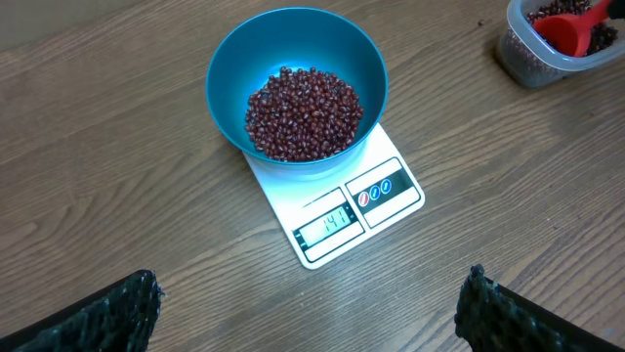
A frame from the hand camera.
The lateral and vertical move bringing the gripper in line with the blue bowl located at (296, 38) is 0.02 metres left and 0.06 metres up.
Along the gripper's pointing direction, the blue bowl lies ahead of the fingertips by 0.30 metres.
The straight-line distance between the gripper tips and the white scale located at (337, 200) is 0.25 metres.
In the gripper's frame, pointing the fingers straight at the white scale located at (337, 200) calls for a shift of 0.02 metres right and 0.10 metres down.
